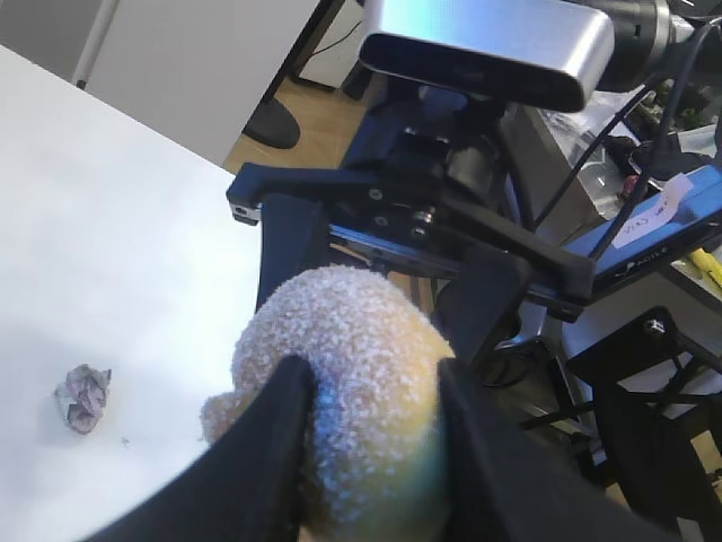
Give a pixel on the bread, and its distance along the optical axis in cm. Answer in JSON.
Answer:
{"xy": [340, 361], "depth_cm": 9.7}

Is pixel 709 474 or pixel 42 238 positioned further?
pixel 709 474

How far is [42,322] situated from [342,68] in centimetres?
275.2

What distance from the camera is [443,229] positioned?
0.677 feet

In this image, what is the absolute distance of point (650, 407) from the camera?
1759 mm

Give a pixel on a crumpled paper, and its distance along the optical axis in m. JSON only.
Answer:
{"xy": [85, 395], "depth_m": 0.381}

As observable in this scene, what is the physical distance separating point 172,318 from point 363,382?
0.433 meters

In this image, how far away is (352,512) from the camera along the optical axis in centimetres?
8.4

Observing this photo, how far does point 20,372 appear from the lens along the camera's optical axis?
383 millimetres

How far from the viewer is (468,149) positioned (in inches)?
8.36

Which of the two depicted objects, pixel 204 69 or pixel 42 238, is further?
pixel 204 69

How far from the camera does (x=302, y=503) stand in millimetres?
89

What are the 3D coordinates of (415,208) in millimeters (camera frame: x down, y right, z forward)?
(-16, 20, 205)

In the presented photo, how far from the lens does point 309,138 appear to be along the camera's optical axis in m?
2.537

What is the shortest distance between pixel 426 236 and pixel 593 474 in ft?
6.637

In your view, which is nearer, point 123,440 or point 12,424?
point 12,424

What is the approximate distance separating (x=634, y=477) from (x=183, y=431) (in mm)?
1368

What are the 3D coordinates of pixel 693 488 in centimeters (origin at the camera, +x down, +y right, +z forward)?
(65.8, 92.6, 156.1)

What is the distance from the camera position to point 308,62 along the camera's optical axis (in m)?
2.886
